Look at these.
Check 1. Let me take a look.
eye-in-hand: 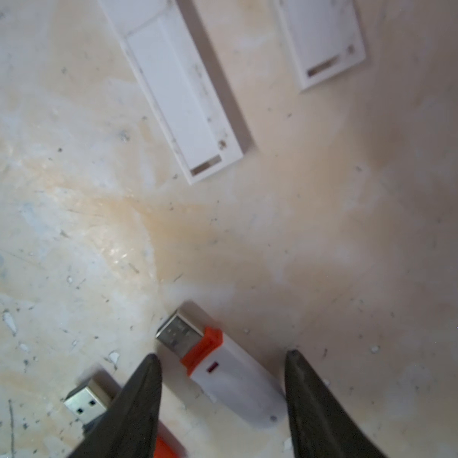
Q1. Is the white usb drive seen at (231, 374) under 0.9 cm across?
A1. Nope.

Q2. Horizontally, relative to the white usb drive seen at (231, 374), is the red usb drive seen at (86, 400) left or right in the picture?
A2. Left.

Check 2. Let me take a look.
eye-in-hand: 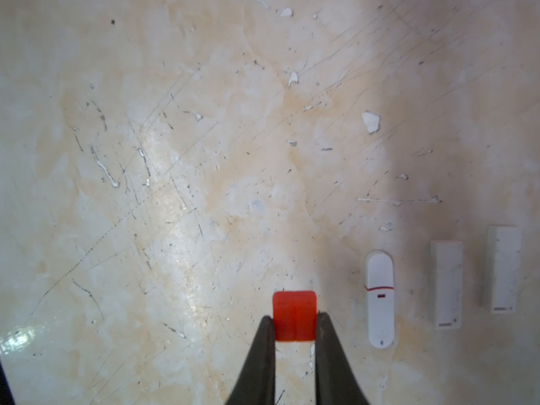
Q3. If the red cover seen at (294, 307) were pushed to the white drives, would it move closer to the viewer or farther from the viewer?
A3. Farther.

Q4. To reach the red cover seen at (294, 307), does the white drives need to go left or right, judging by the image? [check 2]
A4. Left.

